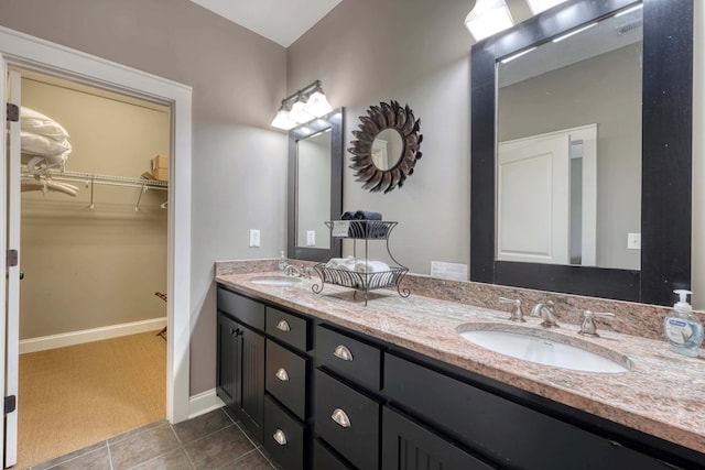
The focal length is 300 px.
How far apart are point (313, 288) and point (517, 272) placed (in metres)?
0.92

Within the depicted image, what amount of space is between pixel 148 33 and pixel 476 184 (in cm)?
204

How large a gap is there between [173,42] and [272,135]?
80 centimetres

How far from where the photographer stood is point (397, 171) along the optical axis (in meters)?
1.60

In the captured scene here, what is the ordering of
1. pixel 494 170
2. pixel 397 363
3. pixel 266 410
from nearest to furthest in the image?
pixel 397 363
pixel 494 170
pixel 266 410

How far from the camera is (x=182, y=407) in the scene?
188 cm

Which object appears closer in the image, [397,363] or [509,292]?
[397,363]

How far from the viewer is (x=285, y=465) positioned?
1.33m

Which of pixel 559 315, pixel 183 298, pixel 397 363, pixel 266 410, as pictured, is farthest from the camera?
pixel 183 298

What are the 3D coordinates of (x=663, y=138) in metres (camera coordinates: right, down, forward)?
(0.90, -0.28, 0.87)

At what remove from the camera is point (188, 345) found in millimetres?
1935

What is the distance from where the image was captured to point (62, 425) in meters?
1.80

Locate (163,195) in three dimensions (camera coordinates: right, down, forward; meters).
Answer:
(-2.24, -0.47, 3.61)

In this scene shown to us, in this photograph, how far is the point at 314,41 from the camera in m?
2.19

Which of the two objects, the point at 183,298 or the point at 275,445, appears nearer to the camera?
the point at 275,445

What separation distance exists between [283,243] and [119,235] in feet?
7.26

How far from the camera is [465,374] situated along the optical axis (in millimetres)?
733

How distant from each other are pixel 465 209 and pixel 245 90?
1.80m

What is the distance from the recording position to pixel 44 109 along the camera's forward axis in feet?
9.51

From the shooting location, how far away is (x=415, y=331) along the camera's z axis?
0.90 m

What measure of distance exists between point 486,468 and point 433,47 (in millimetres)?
1624

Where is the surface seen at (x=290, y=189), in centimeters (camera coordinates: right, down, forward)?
(-48, -35, 234)

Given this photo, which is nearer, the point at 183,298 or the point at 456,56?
the point at 456,56
